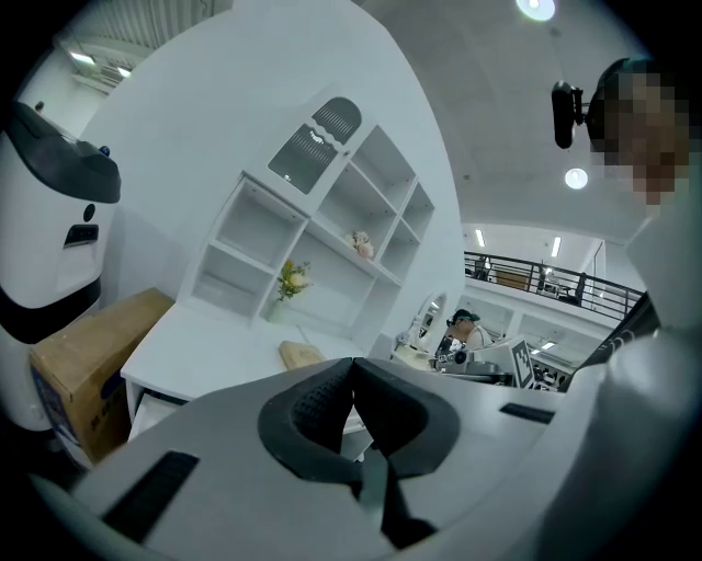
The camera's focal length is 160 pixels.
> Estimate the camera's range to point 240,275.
around 74.7 cm
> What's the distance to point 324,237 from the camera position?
around 84.3 cm
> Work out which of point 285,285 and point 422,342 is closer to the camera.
point 285,285
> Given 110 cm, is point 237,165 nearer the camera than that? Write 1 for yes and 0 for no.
1
